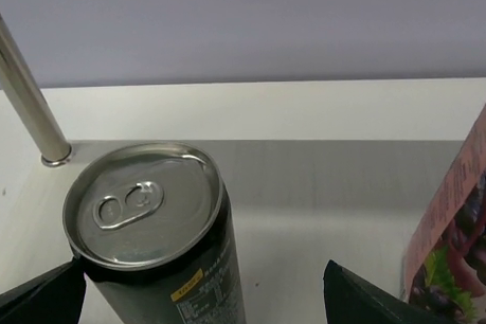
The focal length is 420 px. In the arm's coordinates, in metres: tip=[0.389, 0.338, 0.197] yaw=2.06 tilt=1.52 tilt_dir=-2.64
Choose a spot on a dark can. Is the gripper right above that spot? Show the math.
Dark can: at (148, 214)
Spot straight below the gripper: (202, 274)
Offset right in the picture ≈ -0.013 m
Offset up in the picture ≈ 0.009 m
Picture right, in the arm's axes = (cos(yaw), sin(yaw)) = (cos(2.06), sin(2.06)) = (-0.470, 0.883)
Picture up, in the arm's axes = (-sin(yaw), cos(yaw)) = (-0.883, -0.470)
Move = offset right · picture right + offset up · picture up = -0.013 · (-0.470, 0.883) + 0.009 · (-0.883, -0.470) = (-0.002, -0.016) m
New position = tip + move = (0.389, 0.338) + (-0.002, -0.016) = (0.387, 0.322) m
Length of the move = √((-0.002)² + (-0.016)²) = 0.016 m
Lined up (within 0.02 m)? 0.016 < 0.02, so yes
